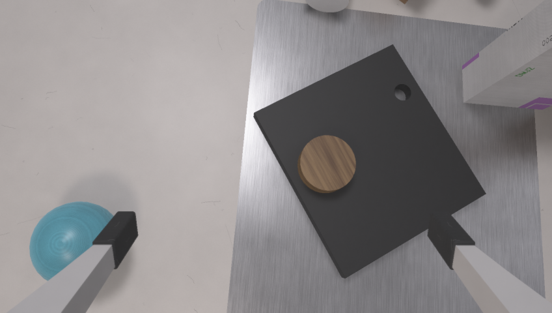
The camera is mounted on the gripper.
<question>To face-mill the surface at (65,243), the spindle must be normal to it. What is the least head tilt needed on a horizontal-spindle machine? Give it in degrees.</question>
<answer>82</answer>
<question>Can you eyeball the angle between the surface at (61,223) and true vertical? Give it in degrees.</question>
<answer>65</answer>
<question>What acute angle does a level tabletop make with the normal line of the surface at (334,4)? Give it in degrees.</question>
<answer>0</answer>
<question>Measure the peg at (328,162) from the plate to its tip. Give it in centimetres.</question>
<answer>1.7</answer>
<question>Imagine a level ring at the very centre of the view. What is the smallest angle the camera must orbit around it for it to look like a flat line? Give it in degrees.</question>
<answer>77</answer>
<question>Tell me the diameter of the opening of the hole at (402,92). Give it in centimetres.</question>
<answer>1.7</answer>
